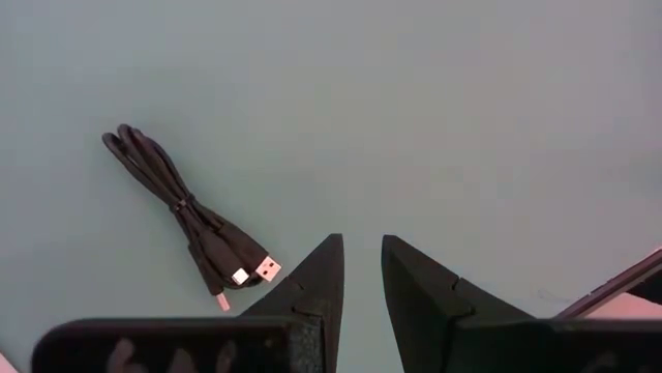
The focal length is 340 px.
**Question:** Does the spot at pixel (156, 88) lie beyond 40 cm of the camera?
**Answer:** No.

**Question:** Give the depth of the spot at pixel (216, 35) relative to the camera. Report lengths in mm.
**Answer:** Approximately 197 mm.

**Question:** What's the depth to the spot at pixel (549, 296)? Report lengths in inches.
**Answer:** Approximately 12.6 in.

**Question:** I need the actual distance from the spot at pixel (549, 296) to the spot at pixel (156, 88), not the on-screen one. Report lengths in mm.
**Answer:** Approximately 372 mm.

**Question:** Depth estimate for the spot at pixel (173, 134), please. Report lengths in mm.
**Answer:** Approximately 196 mm.

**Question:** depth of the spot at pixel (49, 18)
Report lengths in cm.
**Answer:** Approximately 16.9 cm.

